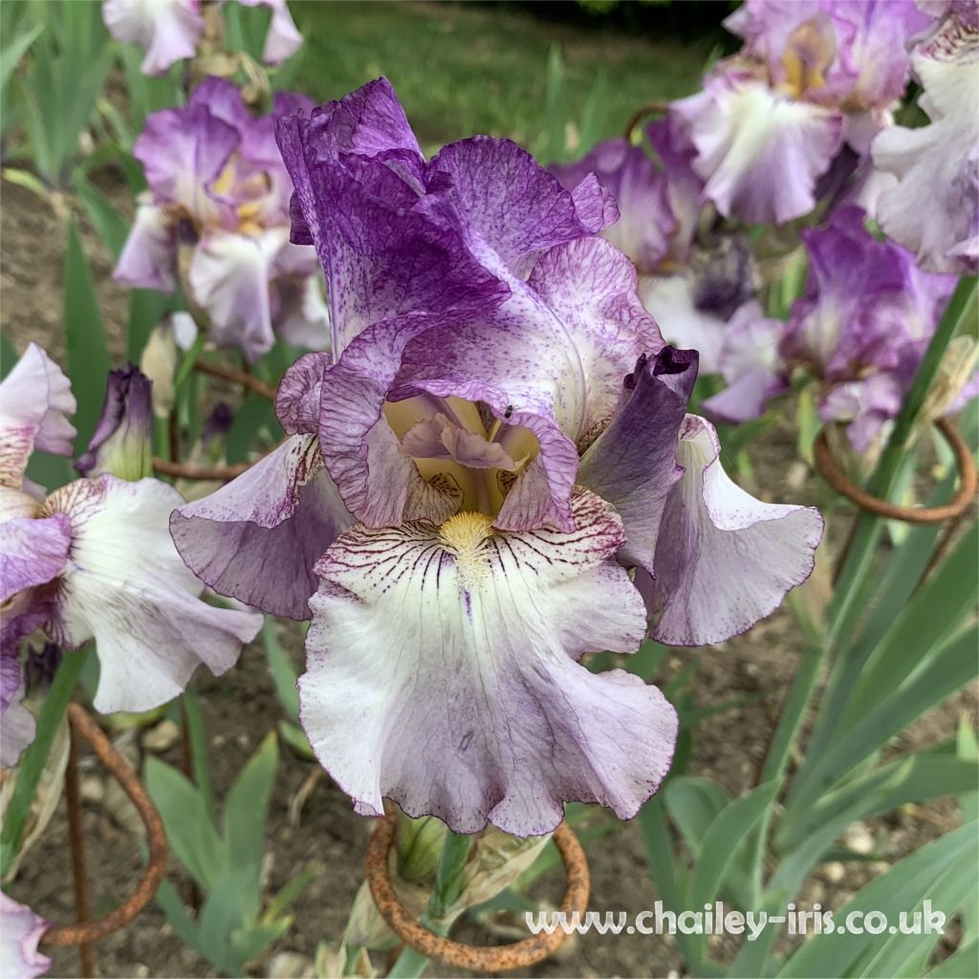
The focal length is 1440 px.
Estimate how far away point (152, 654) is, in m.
0.333
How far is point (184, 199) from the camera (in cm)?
52.9
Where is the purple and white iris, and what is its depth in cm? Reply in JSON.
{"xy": [483, 485], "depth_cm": 30.0}
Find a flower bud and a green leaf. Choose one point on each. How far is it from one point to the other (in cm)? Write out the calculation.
Flower bud: pixel (122, 429), depth: about 36.2 cm
Green leaf: pixel (84, 338), depth: about 48.6 cm
Gap in the image plane: about 5.7 cm
Depth gap = 48.6 - 36.2 = 12.4 cm
Distance = sqrt(gap in the image plane^2 + depth gap^2) = sqrt(5.7^2 + 12.4^2) = 13.6 cm
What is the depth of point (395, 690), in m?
0.274
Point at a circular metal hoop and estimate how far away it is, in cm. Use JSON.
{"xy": [151, 835], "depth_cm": 36.6}
